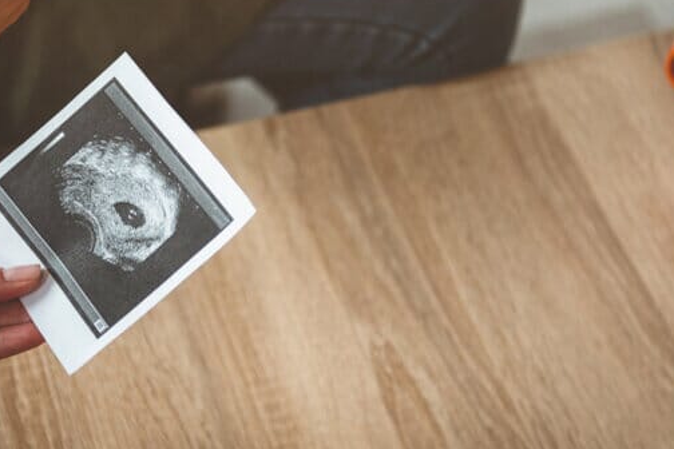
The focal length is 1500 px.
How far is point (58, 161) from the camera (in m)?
0.709
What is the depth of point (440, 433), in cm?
73.2
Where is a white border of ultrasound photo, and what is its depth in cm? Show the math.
Position in the image: (20, 250)
Edges: (26, 306), (183, 122)
Apparent size = √((183 - 26)² + (306 - 122)²) = 242 px
True size ≈ 11.5 cm
Distance = focal length · true size / apparent size = 1500 · 11.5 / 242 = 71.3 cm
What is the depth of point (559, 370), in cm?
74.8
